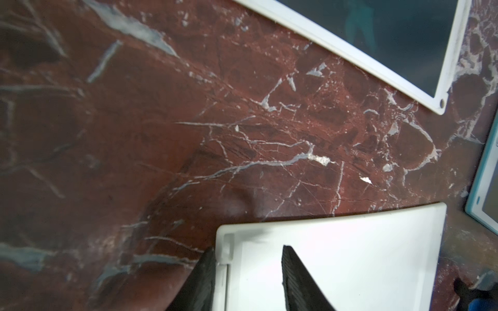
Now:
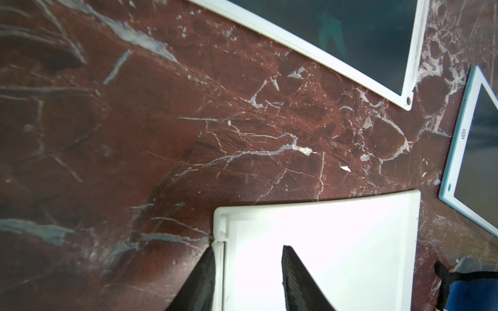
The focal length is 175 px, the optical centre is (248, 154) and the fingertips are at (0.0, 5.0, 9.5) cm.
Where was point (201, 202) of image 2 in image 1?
[202, 219]
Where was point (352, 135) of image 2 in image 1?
[376, 142]
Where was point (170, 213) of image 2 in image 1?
[167, 232]
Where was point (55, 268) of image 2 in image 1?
[34, 295]
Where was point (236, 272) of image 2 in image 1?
[239, 296]
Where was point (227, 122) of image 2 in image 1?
[235, 128]
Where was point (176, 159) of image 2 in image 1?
[174, 170]
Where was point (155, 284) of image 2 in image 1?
[149, 310]
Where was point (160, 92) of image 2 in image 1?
[156, 92]
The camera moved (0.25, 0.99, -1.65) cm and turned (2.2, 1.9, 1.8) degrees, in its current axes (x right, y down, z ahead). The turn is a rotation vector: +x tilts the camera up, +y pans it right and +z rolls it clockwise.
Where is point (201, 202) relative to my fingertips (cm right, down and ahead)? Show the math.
In image 1: (202, 219)
Lens distortion: small
Without the rotation = (202, 219) rotated by (-2.2, -1.9, -1.8) degrees = (197, 229)
Shift in y = 229 - 202 = 27 px
Pixels from centre = 229 - 154 = 75 px
Depth = (focal length * move down - pixels from centre * move ahead) / shift = (175 * 0.99 - 75 * (-1.65)) / 27 = (173.25 - (-123.75)) / 27 = 297 / 27 = 11.0 cm
Right of the camera: about -3.0 cm
Down from the camera: about 2.8 cm
Offset = (right, down, depth) - fingertips = (-3.0, 2.8, 11.0) - (0.0, 5.0, 9.5) = (-3.0, -2.2, 1.5) cm
Between the fingers? no
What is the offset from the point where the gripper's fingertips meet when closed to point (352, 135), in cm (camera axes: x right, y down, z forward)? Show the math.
In image 1: (376, 142)
Lens distortion: small
Without the rotation = (376, 142) rotated by (-2.2, -1.9, -1.8) degrees = (367, 145)
Shift in x = 367 - 352 = 15 px
Pixels from centre = 367 - 248 = 119 px
Depth = (focal length * move right - pixels from centre * move ahead) / shift = (175 * 0.25 - 119 * (-1.65)) / 15 = (43.75 - (-196.35)) / 15 = 240.1 / 15 = 16.0 cm
Right of the camera = (x - centre x) * depth / focal length = (352 - 248) * 16.0 / 175 = 9.5 cm
Down from the camera = (y - centre y) * depth / focal length = (135 - 154) * 16.0 / 175 = -1.7 cm
Offset = (right, down, depth) - fingertips = (9.5, -1.7, 16.0) - (0.0, 5.0, 9.5) = (9.5, -6.7, 6.5) cm
Between the fingers? no
